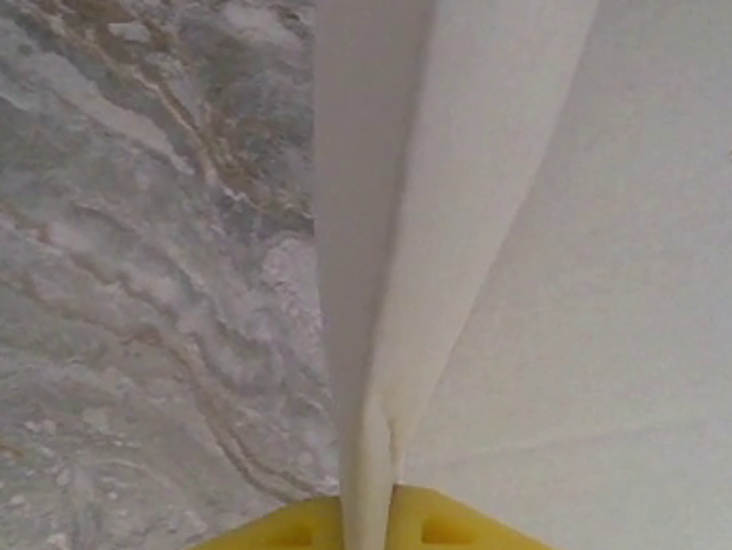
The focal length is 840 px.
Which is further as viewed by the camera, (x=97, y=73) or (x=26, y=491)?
(x=97, y=73)

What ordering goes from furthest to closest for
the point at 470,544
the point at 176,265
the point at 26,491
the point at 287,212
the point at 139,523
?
the point at 287,212, the point at 176,265, the point at 139,523, the point at 26,491, the point at 470,544

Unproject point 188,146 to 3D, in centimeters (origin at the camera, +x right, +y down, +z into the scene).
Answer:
(-6.8, -5.0, 32.0)

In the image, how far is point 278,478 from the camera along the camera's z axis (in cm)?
32.6

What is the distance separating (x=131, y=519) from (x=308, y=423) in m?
0.081

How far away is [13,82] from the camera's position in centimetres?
27.8

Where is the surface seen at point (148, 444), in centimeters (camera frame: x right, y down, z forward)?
(-7.6, 5.9, 29.2)

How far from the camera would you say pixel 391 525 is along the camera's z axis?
8.3 cm

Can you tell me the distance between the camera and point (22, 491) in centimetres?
26.2

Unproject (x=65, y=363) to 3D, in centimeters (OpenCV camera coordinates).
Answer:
(-10.0, 2.9, 27.6)

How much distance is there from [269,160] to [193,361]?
9.0 cm

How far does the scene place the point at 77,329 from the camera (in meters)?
0.281

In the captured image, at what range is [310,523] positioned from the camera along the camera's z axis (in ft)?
0.275

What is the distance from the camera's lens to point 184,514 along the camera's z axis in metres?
0.298

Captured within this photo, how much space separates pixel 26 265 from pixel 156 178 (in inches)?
2.35

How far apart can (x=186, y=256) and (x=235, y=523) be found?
100 mm

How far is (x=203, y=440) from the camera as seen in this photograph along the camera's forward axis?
0.307 m

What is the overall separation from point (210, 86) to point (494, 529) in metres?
0.279

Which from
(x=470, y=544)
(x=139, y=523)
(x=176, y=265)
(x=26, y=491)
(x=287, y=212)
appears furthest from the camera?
(x=287, y=212)

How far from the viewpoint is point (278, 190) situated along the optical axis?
346mm

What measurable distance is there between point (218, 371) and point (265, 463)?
1.59 inches

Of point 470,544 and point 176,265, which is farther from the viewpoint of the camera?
point 176,265
